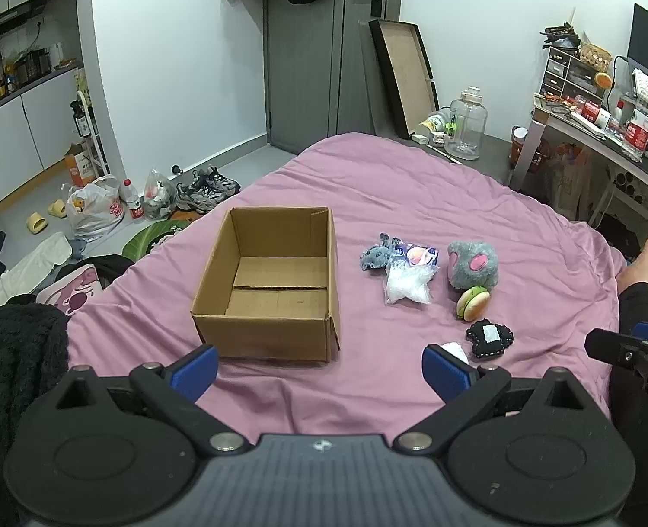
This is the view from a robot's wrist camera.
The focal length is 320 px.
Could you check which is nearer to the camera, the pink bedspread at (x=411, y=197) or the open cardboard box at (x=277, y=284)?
open cardboard box
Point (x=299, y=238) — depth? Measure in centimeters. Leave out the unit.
48.8
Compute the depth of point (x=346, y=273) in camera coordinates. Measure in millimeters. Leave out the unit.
492
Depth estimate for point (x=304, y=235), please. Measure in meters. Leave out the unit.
0.485
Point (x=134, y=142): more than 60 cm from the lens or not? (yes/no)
yes
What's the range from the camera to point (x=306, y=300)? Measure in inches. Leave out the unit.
17.8
